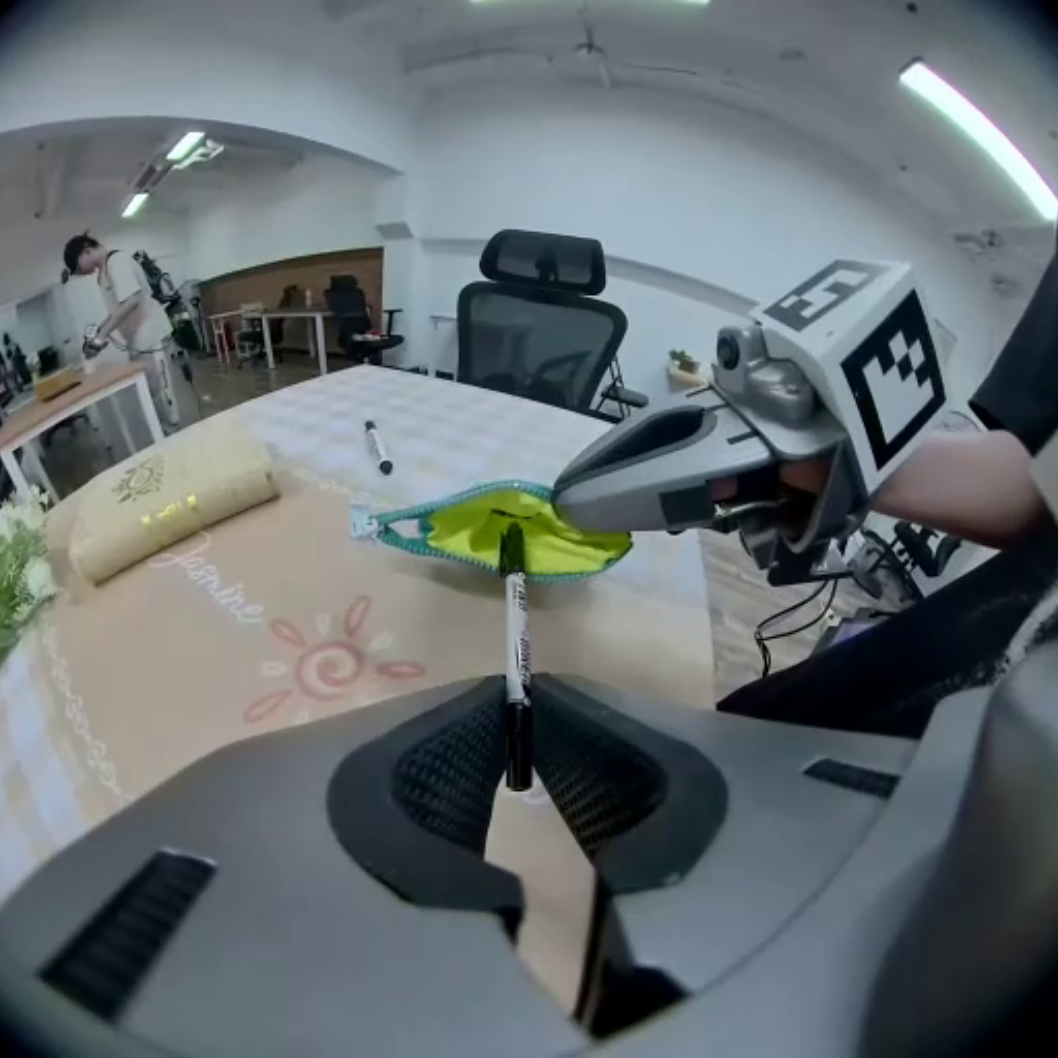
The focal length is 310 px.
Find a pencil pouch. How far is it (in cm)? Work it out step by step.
Location: (461, 527)
Edge pixels: (484, 570), (500, 482)
Size in the image = √((500 - 484)² + (570 - 482)²) = 89 px
Actual size ≈ 5.2 cm
Depth = focal length × actual size / size in the image = 310 × 5.2 / 89 = 18.1 cm
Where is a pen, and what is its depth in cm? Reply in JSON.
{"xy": [511, 542], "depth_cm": 15.9}
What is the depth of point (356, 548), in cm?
26.2
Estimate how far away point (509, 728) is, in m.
0.100
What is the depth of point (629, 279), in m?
2.226
